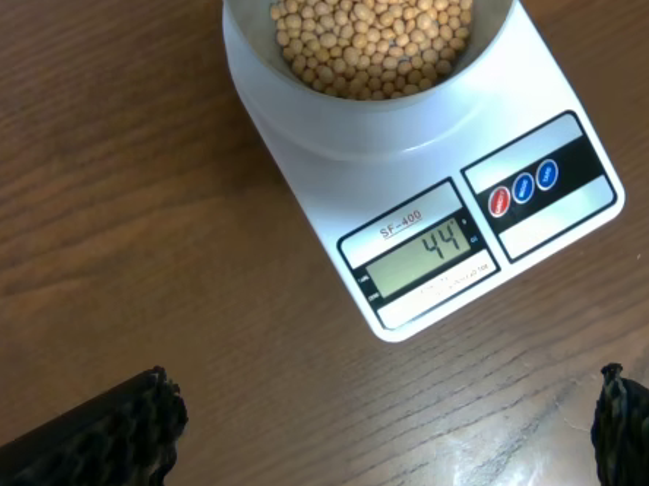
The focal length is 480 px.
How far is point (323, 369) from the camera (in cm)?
25.7
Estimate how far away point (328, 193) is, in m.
0.240
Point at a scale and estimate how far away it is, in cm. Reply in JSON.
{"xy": [439, 215], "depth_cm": 24.3}
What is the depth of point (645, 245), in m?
0.264
